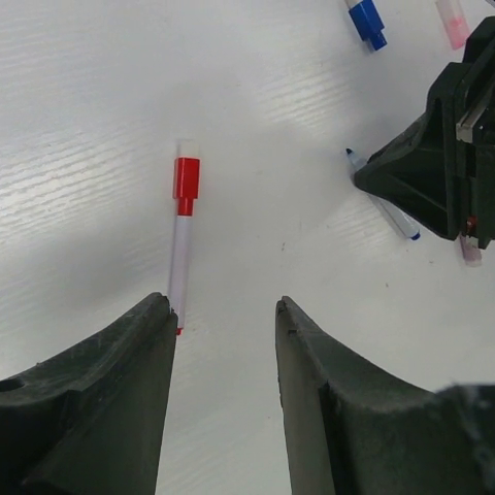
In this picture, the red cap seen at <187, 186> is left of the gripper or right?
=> left
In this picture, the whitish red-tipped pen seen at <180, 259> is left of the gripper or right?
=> left
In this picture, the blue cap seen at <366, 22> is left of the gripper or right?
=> right
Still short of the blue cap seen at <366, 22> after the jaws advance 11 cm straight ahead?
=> yep
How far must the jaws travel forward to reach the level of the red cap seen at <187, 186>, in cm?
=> 11.2 cm
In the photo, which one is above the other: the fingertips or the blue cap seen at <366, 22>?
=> the blue cap seen at <366, 22>
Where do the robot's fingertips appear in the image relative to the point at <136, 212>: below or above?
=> below
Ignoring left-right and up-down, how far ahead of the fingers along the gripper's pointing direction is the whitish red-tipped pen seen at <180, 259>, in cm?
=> 8.4 cm
